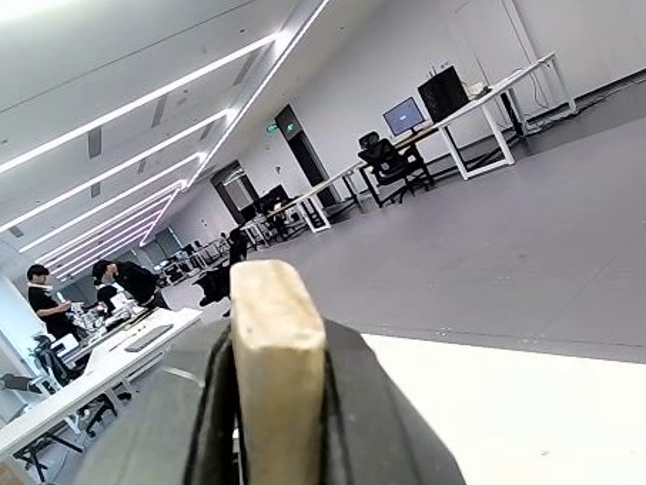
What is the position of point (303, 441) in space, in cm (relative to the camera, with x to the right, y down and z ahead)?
(-0.3, 3.4, 7.0)

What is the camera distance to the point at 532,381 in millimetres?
471

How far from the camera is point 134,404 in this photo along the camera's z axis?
0.200 feet

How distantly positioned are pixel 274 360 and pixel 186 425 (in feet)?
0.05

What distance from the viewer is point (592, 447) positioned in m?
0.36

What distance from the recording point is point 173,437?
0.182 ft

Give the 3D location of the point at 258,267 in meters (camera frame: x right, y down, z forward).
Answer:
(-0.014, 0.005, 0.091)

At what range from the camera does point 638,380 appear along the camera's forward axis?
0.41 metres

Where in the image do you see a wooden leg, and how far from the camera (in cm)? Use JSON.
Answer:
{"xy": [277, 363], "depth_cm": 6.6}

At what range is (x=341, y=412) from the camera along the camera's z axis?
6.1cm

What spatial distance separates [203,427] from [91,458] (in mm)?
15

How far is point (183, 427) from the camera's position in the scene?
2.25 inches

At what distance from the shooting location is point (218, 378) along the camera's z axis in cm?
6.9

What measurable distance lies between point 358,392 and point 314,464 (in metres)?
0.02
